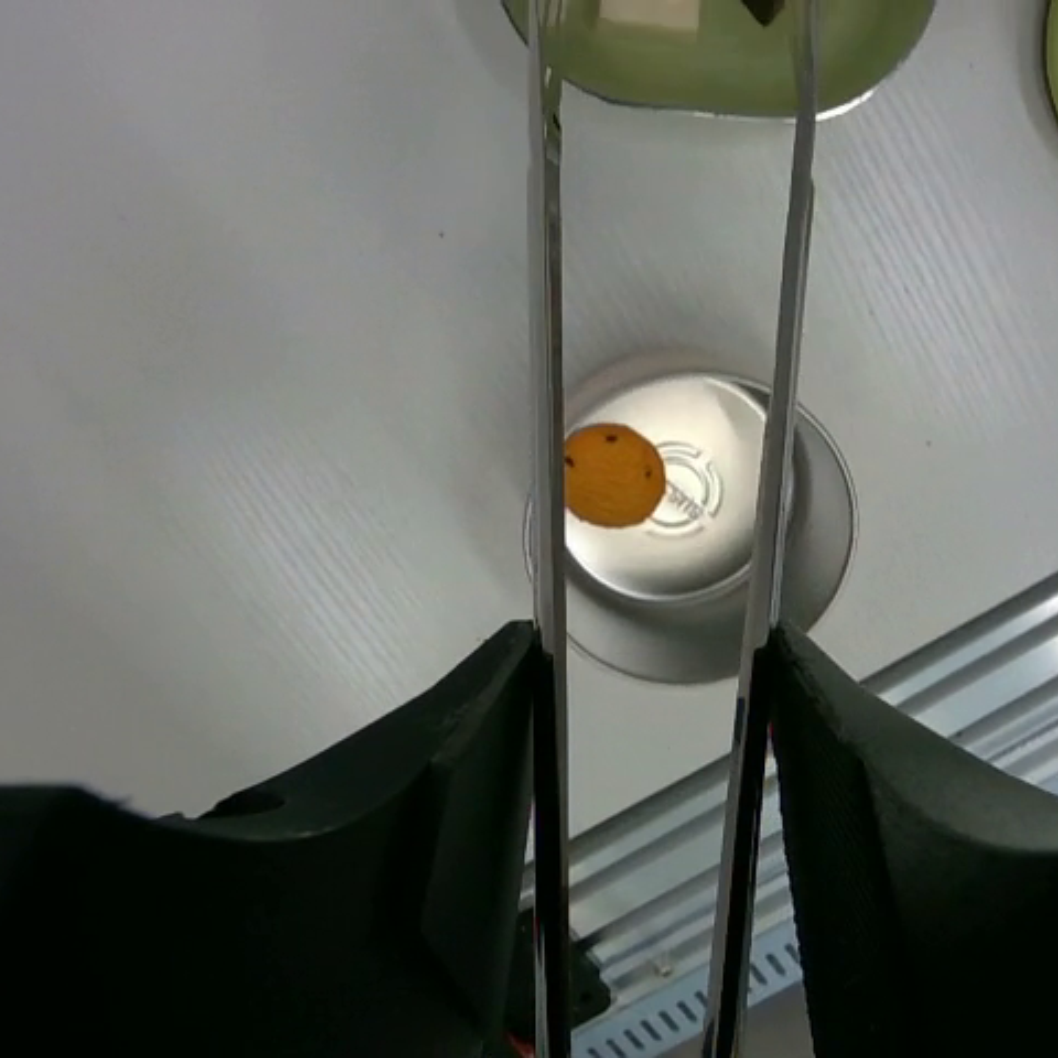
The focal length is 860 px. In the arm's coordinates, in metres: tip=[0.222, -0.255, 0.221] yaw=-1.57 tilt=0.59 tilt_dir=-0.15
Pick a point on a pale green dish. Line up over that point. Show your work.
Pale green dish: pixel (728, 67)
Going straight down, the gripper lands at: (603, 439)
Offset right in the picture: about 0.045 m
Offset up in the picture: about 0.131 m
Picture right, in the arm's axes = (cos(yaw), sin(yaw)) = (cos(-1.57), sin(-1.57)) = (0.001, -1.000)
Picture up, in the arm's axes = (-sin(yaw), cos(yaw)) = (1.000, 0.001)
Move = offset right * picture right + offset up * picture up = 0.045 * (0.001, -1.000) + 0.131 * (1.000, 0.001) = (0.131, -0.045) m
Goal = tip + move = (0.222, -0.255) + (0.131, -0.045) = (0.353, -0.300) m
Distance to move = sqrt(0.131^2 + (-0.045)^2) = 0.139 m
Lined up to begin with (within 0.02 m)? 0.139 >= 0.02, so no
